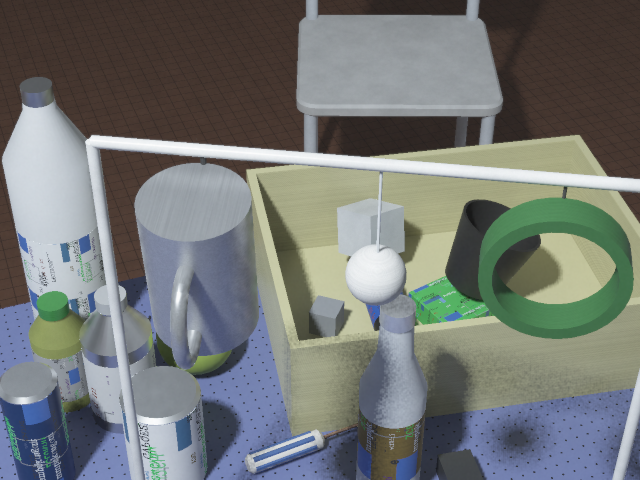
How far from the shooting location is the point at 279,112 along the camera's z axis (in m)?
3.239

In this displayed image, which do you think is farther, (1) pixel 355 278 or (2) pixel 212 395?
(2) pixel 212 395

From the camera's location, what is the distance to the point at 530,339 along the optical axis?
1.119 meters

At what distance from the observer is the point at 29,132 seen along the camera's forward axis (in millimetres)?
1078

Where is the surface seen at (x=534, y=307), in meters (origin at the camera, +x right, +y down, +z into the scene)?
(0.137, 0.043, 0.730)

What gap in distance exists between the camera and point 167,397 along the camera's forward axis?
40.55 inches

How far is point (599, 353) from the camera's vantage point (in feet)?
3.776

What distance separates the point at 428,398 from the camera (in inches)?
45.03

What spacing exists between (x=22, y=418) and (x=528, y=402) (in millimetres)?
507

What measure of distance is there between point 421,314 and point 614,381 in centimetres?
21.8

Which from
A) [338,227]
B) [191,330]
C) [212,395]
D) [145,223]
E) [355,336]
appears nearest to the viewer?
[145,223]

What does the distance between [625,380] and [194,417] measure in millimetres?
458

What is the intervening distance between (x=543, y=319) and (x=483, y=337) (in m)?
0.386

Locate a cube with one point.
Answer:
[326,316]

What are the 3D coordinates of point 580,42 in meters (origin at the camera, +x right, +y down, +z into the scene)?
(0.816, -0.619, 3.571)

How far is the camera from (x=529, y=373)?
3.771ft

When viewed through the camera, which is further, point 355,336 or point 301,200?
point 301,200

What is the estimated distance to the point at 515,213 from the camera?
686 millimetres
